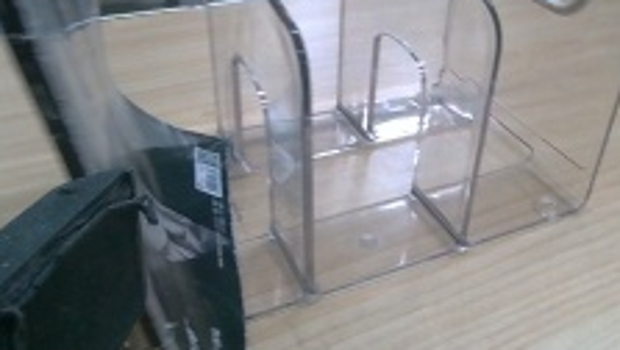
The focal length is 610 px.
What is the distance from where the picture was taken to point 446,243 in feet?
0.972

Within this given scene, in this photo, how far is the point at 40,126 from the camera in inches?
15.06

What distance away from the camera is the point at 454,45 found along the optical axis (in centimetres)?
25.3

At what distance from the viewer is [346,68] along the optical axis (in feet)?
1.191

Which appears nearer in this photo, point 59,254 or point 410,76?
point 59,254

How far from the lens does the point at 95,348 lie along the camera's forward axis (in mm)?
82

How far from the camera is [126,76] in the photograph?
436 mm

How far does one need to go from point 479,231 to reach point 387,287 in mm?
62

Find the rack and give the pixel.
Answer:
[423,104]

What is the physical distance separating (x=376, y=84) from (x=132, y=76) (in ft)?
0.633

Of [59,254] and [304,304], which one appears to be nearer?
[59,254]

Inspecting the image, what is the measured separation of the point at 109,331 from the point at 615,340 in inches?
9.08

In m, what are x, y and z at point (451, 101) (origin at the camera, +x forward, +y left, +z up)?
(0.266, -0.064, 0.033)

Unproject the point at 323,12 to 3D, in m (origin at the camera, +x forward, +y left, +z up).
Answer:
(0.363, -0.009, 0.098)

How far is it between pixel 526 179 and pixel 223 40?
182 millimetres

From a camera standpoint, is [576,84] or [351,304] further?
[576,84]

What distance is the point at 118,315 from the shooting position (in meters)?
0.089

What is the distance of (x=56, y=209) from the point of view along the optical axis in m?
0.081
